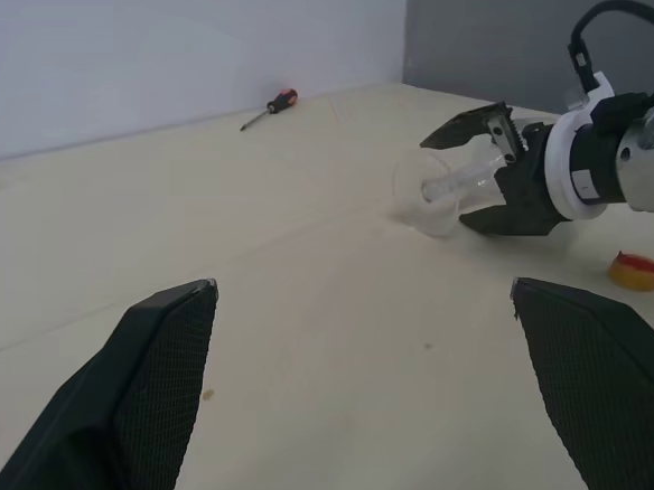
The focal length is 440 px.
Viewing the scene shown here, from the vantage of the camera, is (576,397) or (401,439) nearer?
(576,397)

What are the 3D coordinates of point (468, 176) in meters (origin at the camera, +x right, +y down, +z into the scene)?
(0.104, -0.050, 0.323)

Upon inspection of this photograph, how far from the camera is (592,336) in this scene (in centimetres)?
7.3

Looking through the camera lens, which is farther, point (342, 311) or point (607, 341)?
point (342, 311)

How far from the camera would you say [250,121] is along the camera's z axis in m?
0.646

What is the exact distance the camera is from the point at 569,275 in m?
0.305

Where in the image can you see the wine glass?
[447, 191]

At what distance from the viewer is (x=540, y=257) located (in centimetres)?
32.3

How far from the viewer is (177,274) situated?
0.318 m

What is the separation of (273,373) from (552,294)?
0.180 meters

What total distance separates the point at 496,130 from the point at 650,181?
3.64 inches

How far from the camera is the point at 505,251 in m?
0.332

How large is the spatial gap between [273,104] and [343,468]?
573 millimetres

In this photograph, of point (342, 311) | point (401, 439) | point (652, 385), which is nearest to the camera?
point (652, 385)

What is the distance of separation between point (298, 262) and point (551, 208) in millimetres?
175

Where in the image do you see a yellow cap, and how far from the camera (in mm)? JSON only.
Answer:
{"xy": [635, 272], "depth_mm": 287}

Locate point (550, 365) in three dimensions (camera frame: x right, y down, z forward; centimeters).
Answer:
(4.4, 2.4, 8.6)

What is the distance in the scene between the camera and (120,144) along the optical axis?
56.5cm

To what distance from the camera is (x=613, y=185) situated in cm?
24.5
